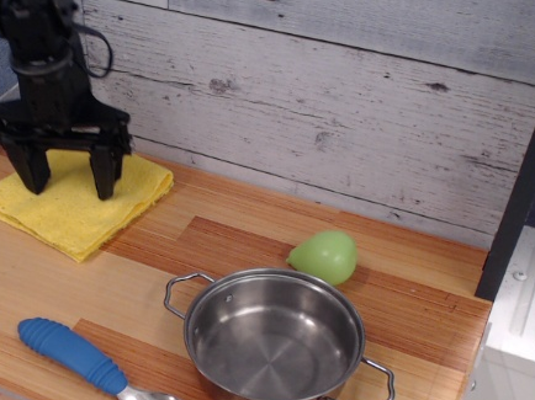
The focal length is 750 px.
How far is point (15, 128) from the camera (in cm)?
52.3
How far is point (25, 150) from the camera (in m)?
0.534
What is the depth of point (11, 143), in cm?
52.4
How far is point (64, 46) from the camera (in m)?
0.475
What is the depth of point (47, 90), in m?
0.482
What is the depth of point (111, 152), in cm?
51.1
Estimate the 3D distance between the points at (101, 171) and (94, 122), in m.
0.039
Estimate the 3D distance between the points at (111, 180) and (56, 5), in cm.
13.1
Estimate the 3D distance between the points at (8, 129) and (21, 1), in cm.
9.9
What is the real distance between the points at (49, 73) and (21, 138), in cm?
7.4
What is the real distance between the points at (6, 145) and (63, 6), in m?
0.116
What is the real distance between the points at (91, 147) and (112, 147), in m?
0.014
